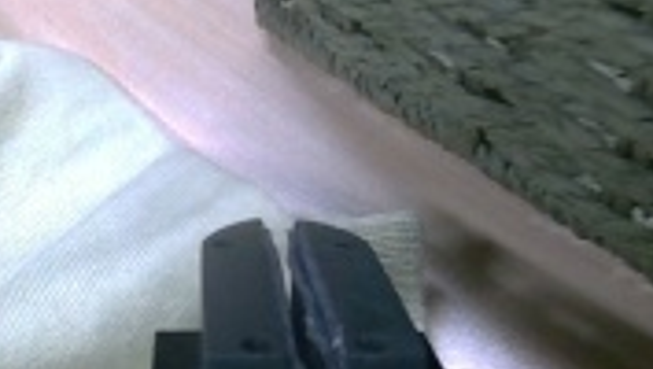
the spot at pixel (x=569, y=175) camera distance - 5.0 in
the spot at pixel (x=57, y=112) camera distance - 6.7 in
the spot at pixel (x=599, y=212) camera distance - 5.0 in
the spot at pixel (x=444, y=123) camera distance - 5.7 in
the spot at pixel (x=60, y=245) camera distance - 5.7 in
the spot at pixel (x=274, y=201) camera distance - 5.8 in
